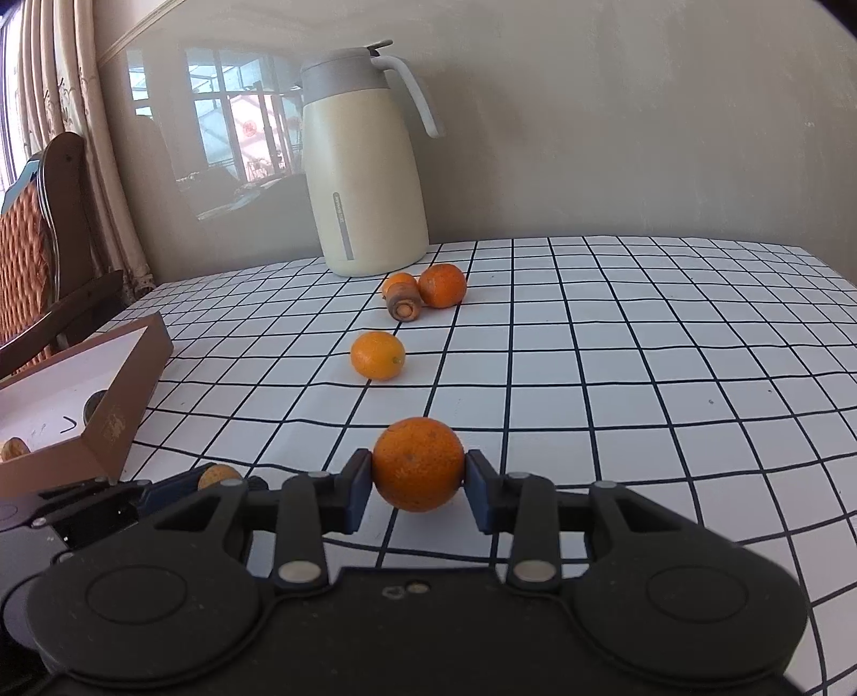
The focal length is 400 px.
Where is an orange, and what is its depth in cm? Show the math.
Position in the image: (418, 463)
Edge pixels: (418, 417), (418, 512)
Apparent span = 512 - 417 = 95 px
Real span ≈ 3.4 cm
Distance = focal length × real span / apparent span = 400 × 3.4 / 95 = 14.3 cm
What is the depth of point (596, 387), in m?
0.228
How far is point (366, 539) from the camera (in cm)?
16.7
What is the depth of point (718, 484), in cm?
14.7
